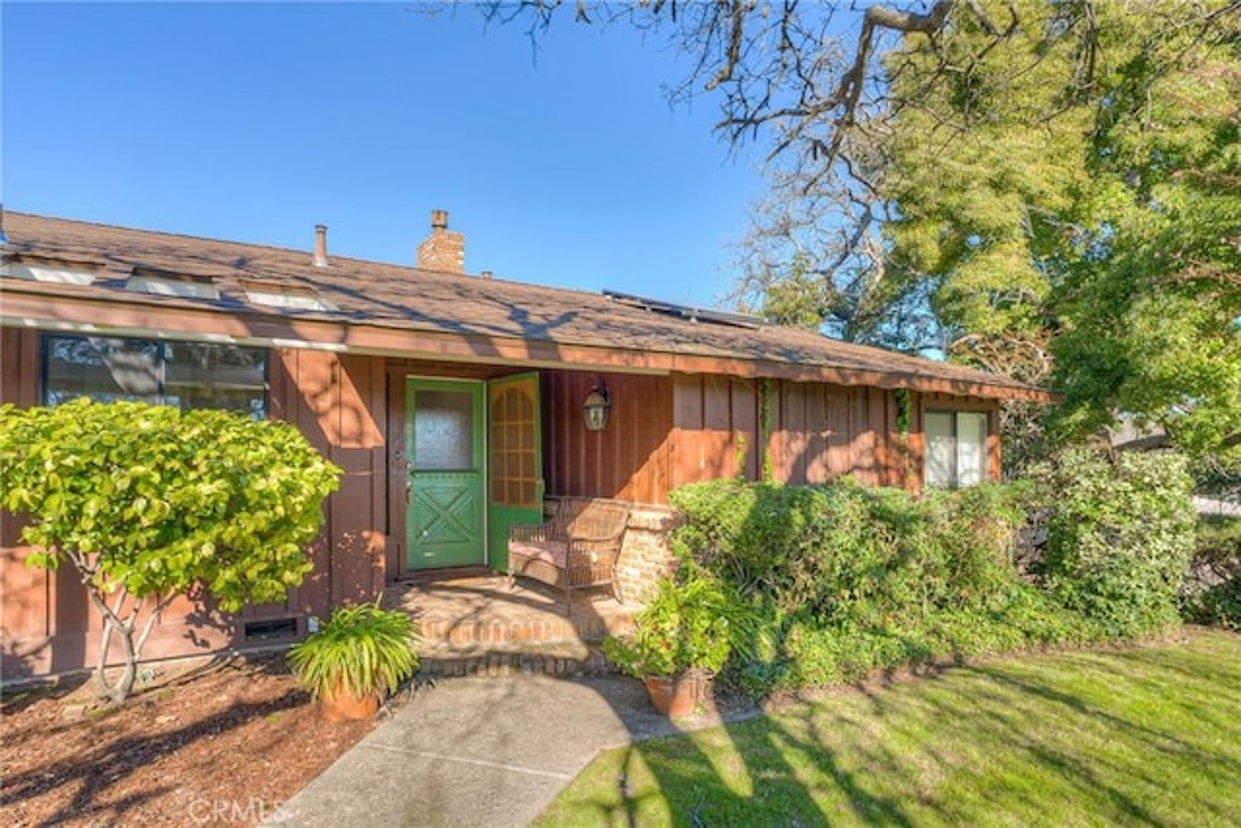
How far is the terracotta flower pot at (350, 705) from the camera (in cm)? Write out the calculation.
Edge pixels: (319, 704), (380, 704)
True size ≈ 37.1 cm
Apparent size = 380 − 319 = 61 px
Focal length ≈ 670 px
Depth = focal length × true size / apparent size = 670 × 37.1 / 61 = 407.5 cm
